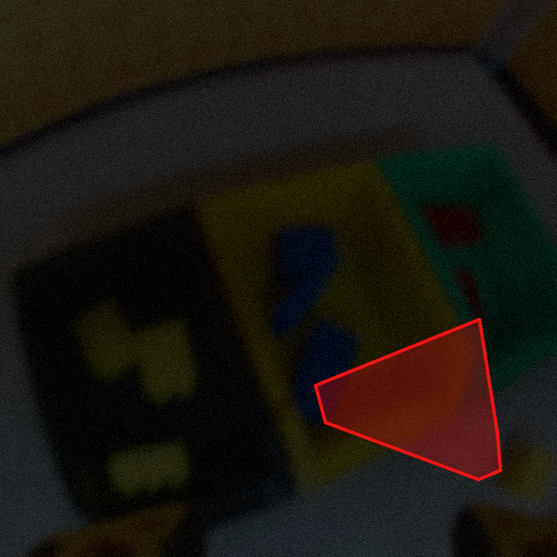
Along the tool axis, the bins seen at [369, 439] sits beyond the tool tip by 12.2 cm.
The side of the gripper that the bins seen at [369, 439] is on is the right.
